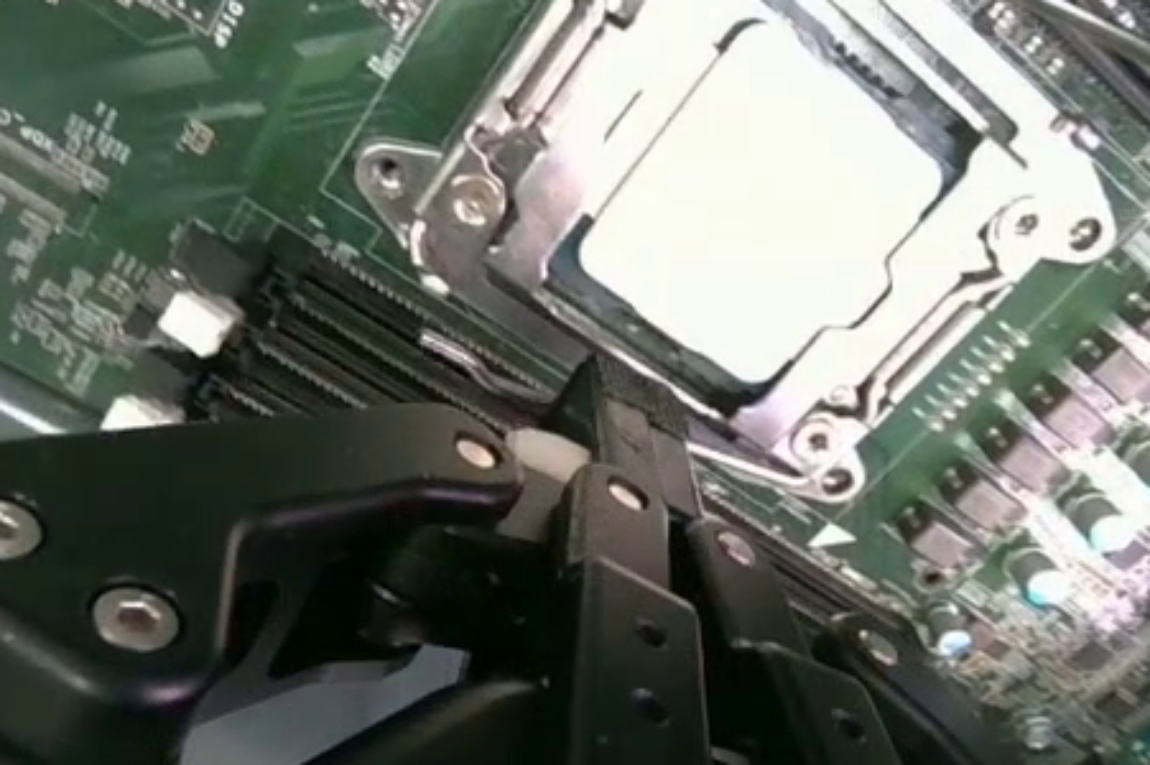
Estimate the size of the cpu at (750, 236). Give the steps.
Actual span ≈ 4.5 cm
Endpoints: (672, 338), (863, 92)
Span in the image = sqrt((863 - 672)^2 + (338 - 92)^2) = 311 px
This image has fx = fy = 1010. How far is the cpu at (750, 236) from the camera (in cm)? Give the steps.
Depth = focal length * actual span / span in the image = 1010 * 4.5 / 311 = 14.6 cm
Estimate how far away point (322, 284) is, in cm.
15.9
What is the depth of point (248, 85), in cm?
14.6
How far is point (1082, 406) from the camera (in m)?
0.17
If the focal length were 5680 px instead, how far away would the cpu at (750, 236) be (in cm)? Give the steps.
Depth = focal length * actual span / span in the image = 5680 * 4.5 / 311 = 82.2 cm
